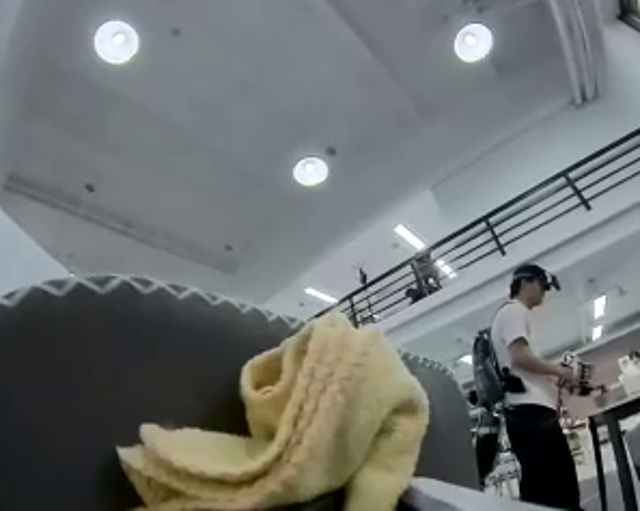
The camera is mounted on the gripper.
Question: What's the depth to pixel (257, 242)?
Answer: 8.28 m

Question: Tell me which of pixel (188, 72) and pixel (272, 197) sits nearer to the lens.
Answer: pixel (188, 72)

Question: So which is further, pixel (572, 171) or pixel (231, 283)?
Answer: pixel (231, 283)

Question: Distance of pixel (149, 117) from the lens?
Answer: 5.42 m

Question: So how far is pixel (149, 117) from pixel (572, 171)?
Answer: 6.81 m

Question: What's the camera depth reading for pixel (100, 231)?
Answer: 7.03 m

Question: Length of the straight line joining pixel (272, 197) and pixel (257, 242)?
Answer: 1.49 m

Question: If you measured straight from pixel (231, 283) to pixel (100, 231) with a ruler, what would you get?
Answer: 3.58 m

